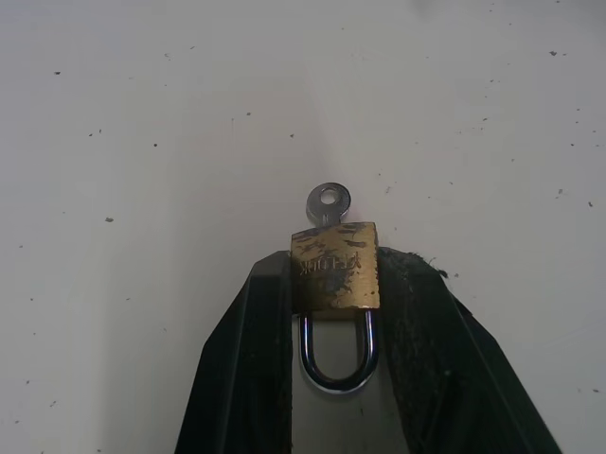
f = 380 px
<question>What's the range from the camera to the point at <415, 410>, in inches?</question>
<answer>2.7 inches</answer>
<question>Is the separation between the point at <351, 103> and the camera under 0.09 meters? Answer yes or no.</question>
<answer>no</answer>
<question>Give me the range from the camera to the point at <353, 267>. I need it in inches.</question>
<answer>3.6 inches</answer>
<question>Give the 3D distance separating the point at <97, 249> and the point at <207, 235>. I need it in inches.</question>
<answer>1.4 inches</answer>
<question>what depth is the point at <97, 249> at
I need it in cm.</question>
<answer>11.2 centimeters</answer>
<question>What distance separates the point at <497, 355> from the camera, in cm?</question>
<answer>6.3 centimeters</answer>
